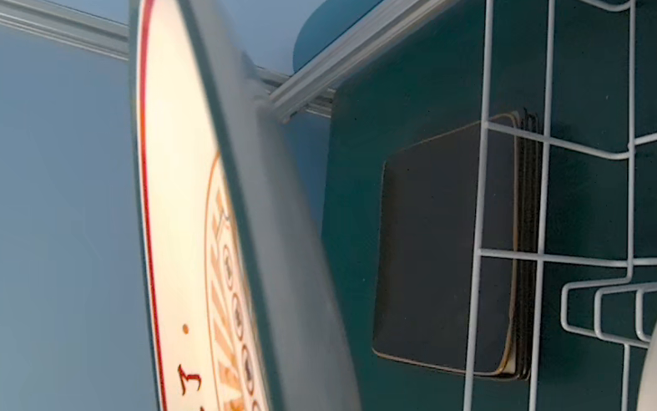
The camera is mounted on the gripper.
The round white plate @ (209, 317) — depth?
16.1 centimeters

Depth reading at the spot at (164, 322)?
19.5 centimeters

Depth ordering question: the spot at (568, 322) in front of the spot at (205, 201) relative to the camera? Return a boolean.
false

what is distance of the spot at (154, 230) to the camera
19.0 centimeters

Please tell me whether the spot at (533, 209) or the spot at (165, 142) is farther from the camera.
the spot at (533, 209)

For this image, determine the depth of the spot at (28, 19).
74.0 centimeters

